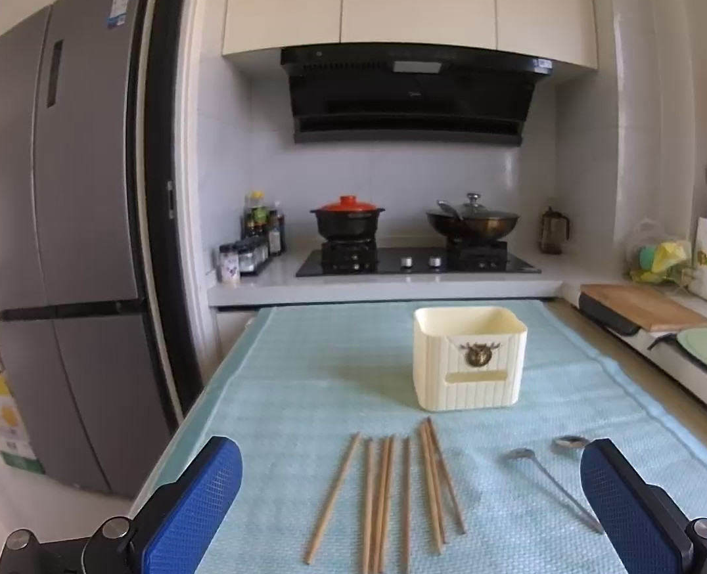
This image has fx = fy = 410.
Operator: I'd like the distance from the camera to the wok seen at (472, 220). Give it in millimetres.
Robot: 1214 millimetres.
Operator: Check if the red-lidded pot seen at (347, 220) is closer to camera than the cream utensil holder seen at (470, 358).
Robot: Nope.
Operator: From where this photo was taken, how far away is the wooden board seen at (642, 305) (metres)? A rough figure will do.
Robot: 0.78 metres.
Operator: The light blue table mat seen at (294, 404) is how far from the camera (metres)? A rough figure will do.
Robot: 0.62 metres.
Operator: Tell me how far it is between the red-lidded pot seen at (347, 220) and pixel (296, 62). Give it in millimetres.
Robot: 546 millimetres.
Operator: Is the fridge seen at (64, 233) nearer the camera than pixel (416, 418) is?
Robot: Nope.
